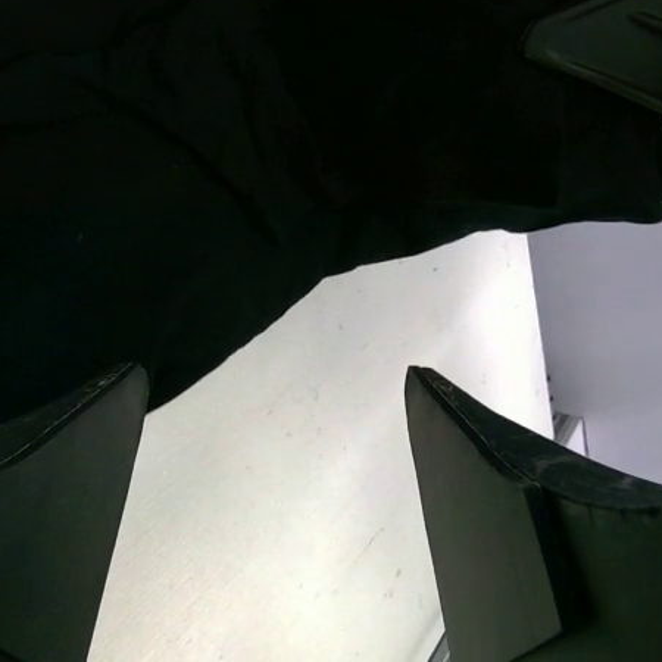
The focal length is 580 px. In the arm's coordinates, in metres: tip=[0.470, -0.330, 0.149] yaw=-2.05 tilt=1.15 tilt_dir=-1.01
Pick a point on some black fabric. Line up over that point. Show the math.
Black fabric: at (106, 161)
Spot straight below the gripper: (69, 361)
Gap right in the image ≈ 0.010 m
Gap up in the image ≈ 0.078 m
Image right, in the arm's axes = (cos(yaw), sin(yaw)) = (cos(-2.05), sin(-2.05)) = (-0.461, -0.887)
Image up, in the arm's axes = (-sin(yaw), cos(yaw)) = (0.887, -0.461)
Move = gap right × image right + gap up × image up = 0.010 × (-0.461, -0.887) + 0.078 × (0.887, -0.461) = (0.065, -0.045) m
New position = tip + move = (0.470, -0.330) + (0.065, -0.045) = (0.535, -0.375) m
Length of the move = √(0.065² + (-0.045)²) = 0.079 m
Lined up before the move (within 0.02 m)? 0.079 ≥ 0.02, so no
